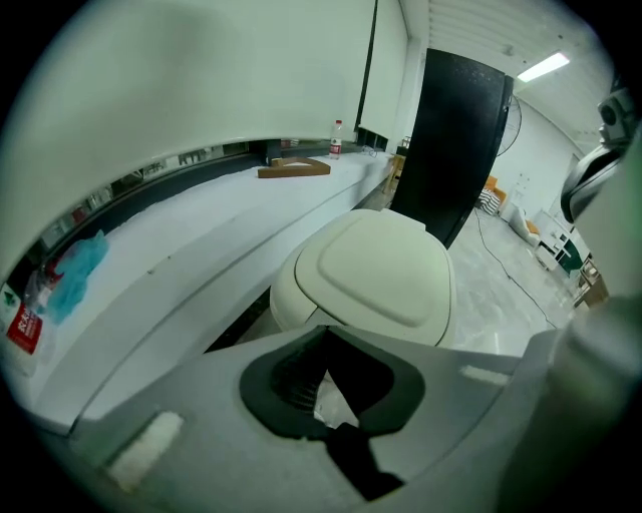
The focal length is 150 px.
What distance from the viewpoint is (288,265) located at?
16.6cm

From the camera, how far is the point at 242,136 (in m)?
0.351

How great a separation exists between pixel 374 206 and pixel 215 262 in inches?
53.62

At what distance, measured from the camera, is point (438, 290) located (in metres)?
0.152

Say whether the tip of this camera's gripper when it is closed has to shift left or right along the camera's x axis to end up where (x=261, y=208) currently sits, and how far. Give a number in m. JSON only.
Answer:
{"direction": "left", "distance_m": 0.141}

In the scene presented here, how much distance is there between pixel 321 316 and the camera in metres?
0.131

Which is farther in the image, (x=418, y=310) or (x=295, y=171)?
(x=295, y=171)

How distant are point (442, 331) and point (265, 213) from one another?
367 millimetres

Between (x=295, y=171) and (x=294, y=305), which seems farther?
(x=295, y=171)

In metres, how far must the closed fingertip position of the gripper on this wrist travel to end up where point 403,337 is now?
0.073

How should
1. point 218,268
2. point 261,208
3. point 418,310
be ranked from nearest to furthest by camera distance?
point 418,310 → point 218,268 → point 261,208

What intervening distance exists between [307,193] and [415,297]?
15.71 inches

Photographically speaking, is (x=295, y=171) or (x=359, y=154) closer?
(x=295, y=171)

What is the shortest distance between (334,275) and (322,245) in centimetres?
4.8

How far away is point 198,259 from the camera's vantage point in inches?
8.61

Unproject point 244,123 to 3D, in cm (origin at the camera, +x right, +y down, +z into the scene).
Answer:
(-23.0, -38.9, 33.3)

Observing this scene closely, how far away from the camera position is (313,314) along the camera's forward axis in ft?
0.436

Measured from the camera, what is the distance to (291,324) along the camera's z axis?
13.7cm

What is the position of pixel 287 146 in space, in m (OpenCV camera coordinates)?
(-0.176, -0.548, 0.656)

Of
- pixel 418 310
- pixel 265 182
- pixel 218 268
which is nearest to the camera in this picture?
pixel 418 310

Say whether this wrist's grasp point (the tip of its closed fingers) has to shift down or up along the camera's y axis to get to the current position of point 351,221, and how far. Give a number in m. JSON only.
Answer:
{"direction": "up", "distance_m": 0.108}

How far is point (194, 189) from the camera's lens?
0.341 m

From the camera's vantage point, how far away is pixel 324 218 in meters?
0.642

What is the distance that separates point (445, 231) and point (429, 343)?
33.46 inches

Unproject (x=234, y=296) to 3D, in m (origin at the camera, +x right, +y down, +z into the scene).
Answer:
(-0.225, 0.104, 0.349)

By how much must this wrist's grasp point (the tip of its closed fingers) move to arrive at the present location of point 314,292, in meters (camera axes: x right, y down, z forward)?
(-0.015, -0.019, 0.030)

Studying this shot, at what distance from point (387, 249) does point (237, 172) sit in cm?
55.8
